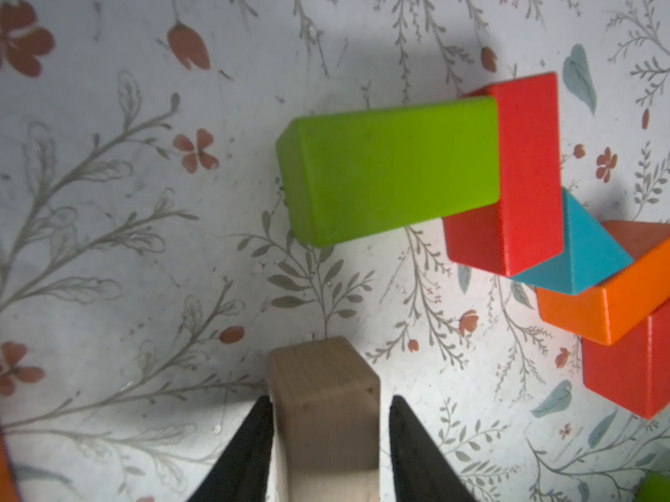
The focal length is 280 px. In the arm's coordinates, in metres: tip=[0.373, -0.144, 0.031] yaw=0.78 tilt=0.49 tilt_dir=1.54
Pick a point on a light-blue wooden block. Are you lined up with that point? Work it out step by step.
Light-blue wooden block: pixel (593, 258)
Where the gripper would land: (329, 409)
Gap right in the image ≈ 0.101 m
Gap up in the image ≈ 0.045 m
Image right, in the arm's axes = (cos(yaw), sin(yaw)) = (cos(0.78), sin(0.78)) = (0.711, 0.703)
Image up, in the arm's axes = (-sin(yaw), cos(yaw)) = (-0.703, 0.711)
Move = gap right × image right + gap up × image up = 0.101 × (0.711, 0.703) + 0.045 × (-0.703, 0.711) = (0.040, 0.103) m
New position = tip + move = (0.373, -0.144) + (0.040, 0.103) = (0.413, -0.041) m
Length of the move = √(0.040² + 0.103²) = 0.110 m
Lined up (within 0.02 m)? 0.110 ≥ 0.02, so no
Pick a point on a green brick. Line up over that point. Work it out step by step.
Green brick: pixel (380, 170)
Where the gripper would land: (329, 409)
Gap right in the image ≈ 0.007 m
Gap up in the image ≈ 0.071 m
Image right, in the arm's axes = (cos(yaw), sin(yaw)) = (cos(0.78), sin(0.78)) = (0.711, 0.703)
Image up, in the arm's axes = (-sin(yaw), cos(yaw)) = (-0.703, 0.711)
Move = gap right × image right + gap up × image up = 0.007 × (0.711, 0.703) + 0.071 × (-0.703, 0.711) = (-0.045, 0.055) m
New position = tip + move = (0.373, -0.144) + (-0.045, 0.055) = (0.328, -0.089) m
Length of the move = √((-0.045)² + 0.055²) = 0.071 m
Already lined up (within 0.02 m)? 0.071 ≥ 0.02, so no
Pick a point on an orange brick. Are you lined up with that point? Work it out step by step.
Orange brick: pixel (604, 312)
Where the gripper would land: (329, 409)
Gap right in the image ≈ 0.115 m
Gap up in the image ≈ 0.023 m
Image right, in the arm's axes = (cos(yaw), sin(yaw)) = (cos(0.78), sin(0.78)) = (0.711, 0.703)
Image up, in the arm's axes = (-sin(yaw), cos(yaw)) = (-0.703, 0.711)
Move = gap right × image right + gap up × image up = 0.115 × (0.711, 0.703) + 0.023 × (-0.703, 0.711) = (0.066, 0.097) m
New position = tip + move = (0.373, -0.144) + (0.066, 0.097) = (0.439, -0.047) m
Length of the move = √(0.066² + 0.097²) = 0.117 m
Lined up (within 0.02 m)? 0.117 ≥ 0.02, so no
